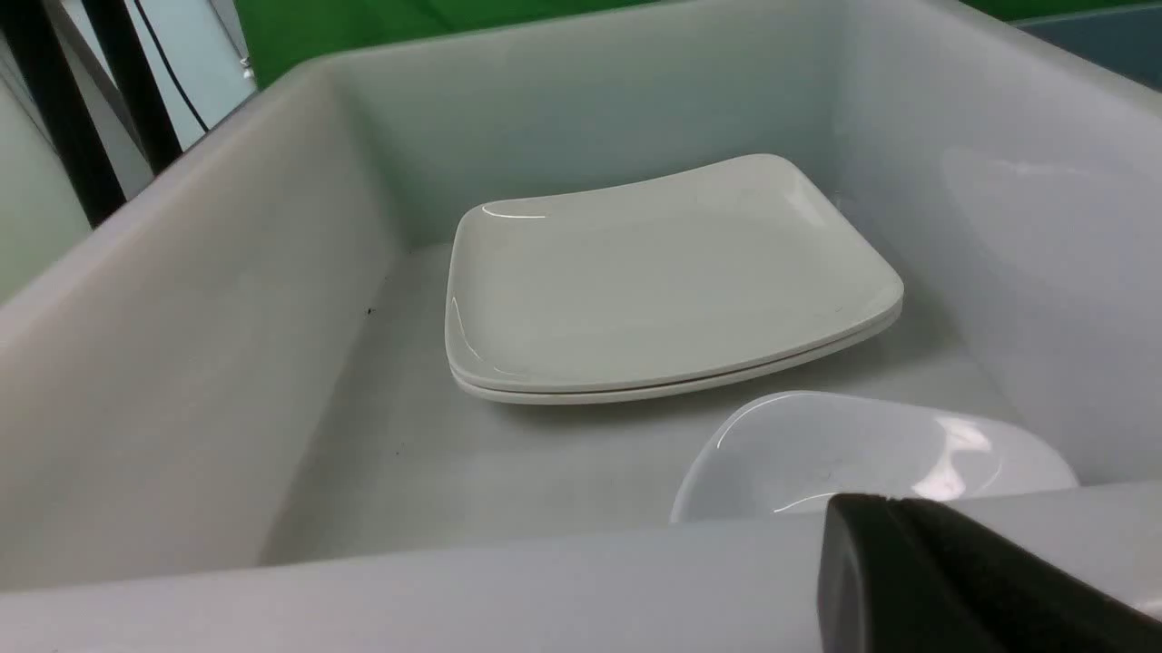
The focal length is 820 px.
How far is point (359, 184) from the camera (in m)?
0.55
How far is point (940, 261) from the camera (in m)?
0.43
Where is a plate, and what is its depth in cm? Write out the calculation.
Location: (672, 279)
Edge pixels: (446, 318), (865, 242)
Apparent size = sqrt((865 - 446)**2 + (318 - 242)**2) = 426 px
Physical size ~ 23.0 cm
Depth = focal length * physical size / apparent size = 820 * 23.0 / 426 = 44.3 cm
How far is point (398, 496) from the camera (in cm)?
37.8
